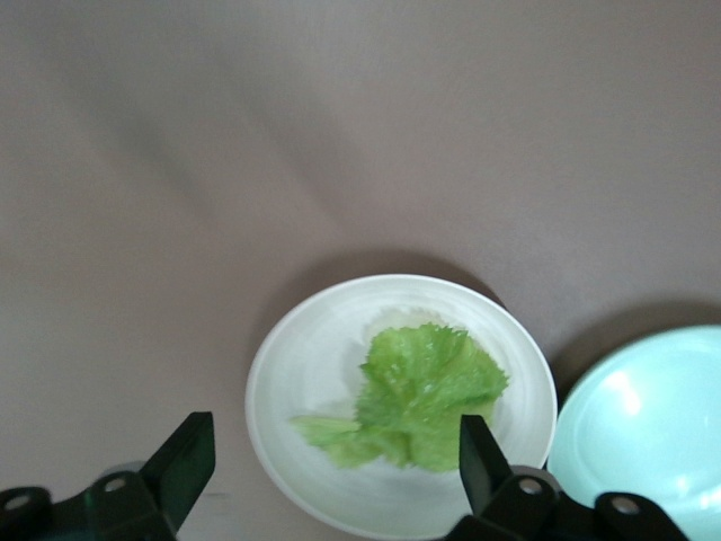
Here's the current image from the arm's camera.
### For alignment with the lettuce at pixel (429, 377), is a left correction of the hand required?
No

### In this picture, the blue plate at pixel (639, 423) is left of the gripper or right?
Right

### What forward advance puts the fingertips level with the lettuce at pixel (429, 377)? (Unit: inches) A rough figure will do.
~6 inches

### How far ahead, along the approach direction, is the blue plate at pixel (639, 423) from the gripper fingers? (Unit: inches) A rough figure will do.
~6 inches

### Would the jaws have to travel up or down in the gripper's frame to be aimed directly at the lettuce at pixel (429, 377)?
Down

